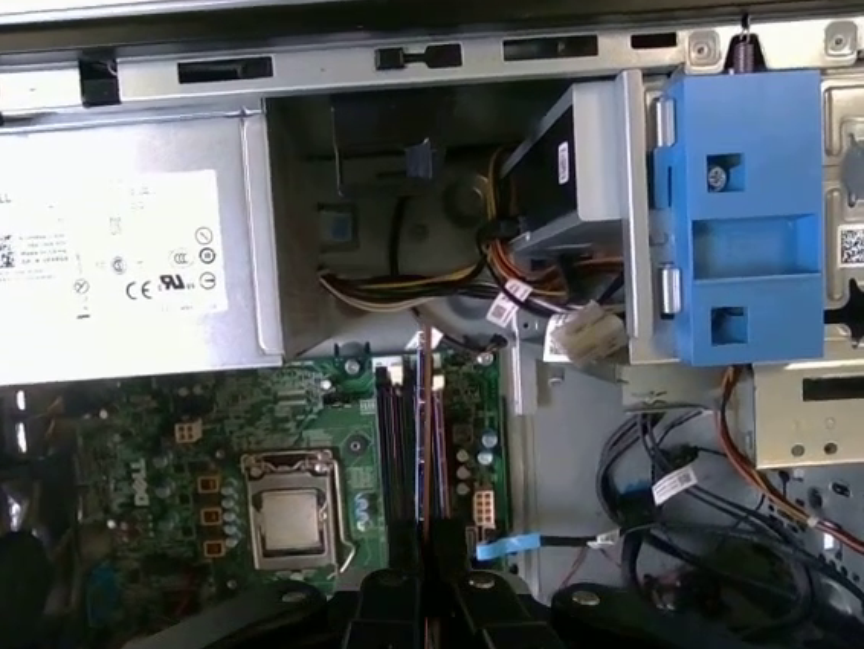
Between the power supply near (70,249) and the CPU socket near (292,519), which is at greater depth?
the CPU socket
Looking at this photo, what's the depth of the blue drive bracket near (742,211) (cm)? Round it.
about 17 cm
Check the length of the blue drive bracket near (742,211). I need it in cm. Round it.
about 8 cm
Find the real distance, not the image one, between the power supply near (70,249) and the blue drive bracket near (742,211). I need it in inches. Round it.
about 8 in
